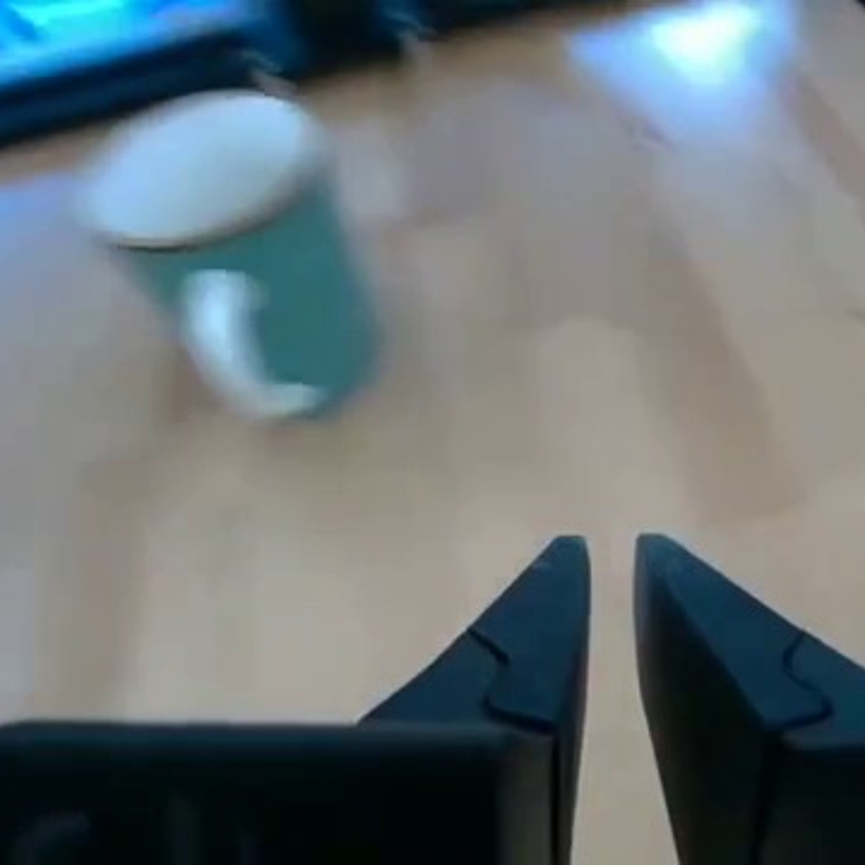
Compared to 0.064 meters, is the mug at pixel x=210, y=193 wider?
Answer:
yep
